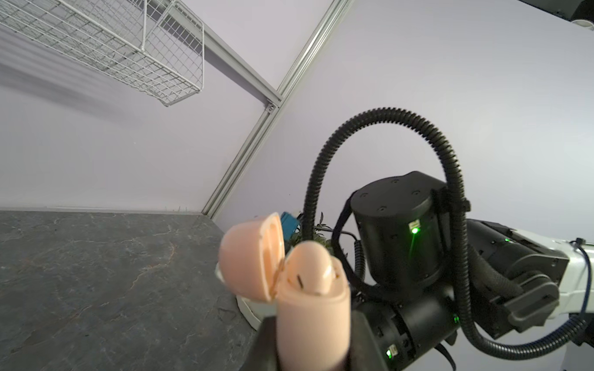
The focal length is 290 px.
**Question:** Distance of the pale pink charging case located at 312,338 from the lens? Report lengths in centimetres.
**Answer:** Roughly 7.3cm from the viewpoint.

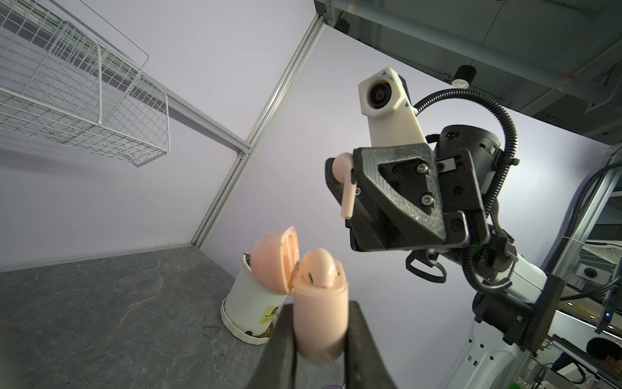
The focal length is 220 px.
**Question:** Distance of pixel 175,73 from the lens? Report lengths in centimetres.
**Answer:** Roughly 48.1cm from the viewpoint.

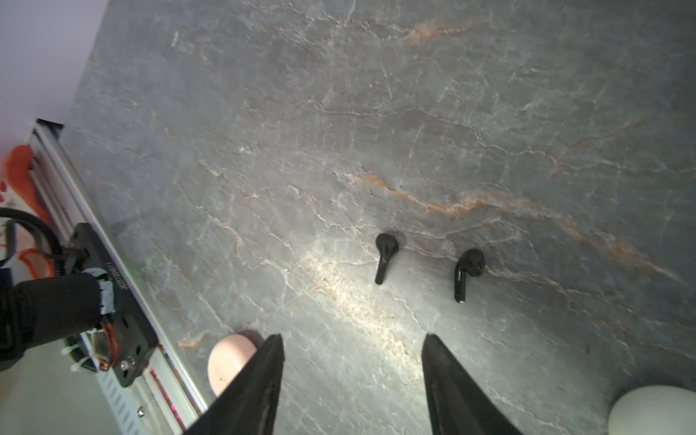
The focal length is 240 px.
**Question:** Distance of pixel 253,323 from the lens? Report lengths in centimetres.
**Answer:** Roughly 21.2cm from the viewpoint.

